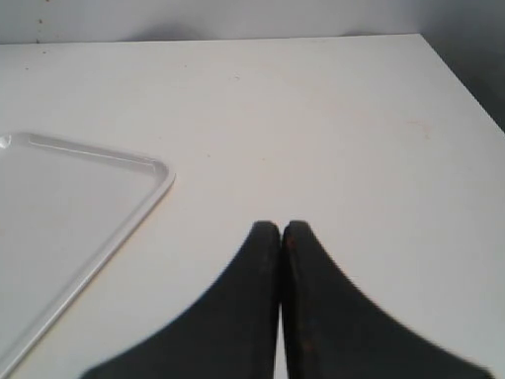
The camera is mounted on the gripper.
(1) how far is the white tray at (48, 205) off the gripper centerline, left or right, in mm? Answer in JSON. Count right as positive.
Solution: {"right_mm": -183}
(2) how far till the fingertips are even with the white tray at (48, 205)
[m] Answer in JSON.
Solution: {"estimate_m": 0.264}
